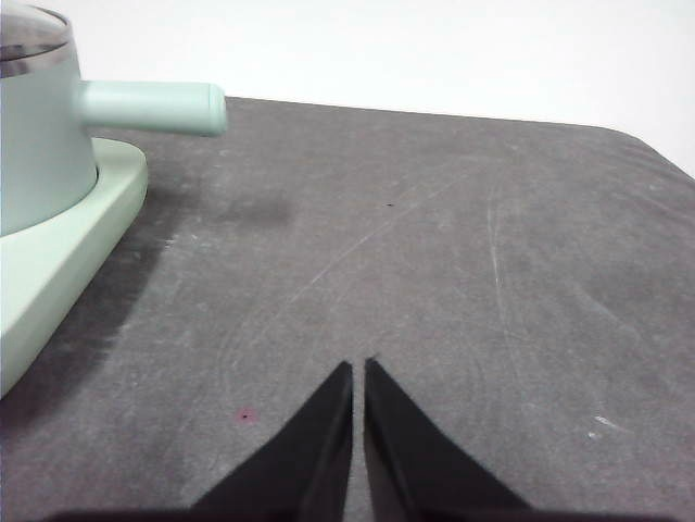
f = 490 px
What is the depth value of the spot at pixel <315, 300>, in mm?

about 332 mm

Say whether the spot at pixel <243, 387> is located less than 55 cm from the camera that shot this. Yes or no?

yes

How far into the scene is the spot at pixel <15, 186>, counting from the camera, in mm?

about 259 mm

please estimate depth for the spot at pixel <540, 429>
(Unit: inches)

about 10.3 in

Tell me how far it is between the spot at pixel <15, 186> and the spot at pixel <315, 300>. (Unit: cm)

about 18.1 cm

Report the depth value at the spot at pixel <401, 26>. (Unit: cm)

about 64.5 cm

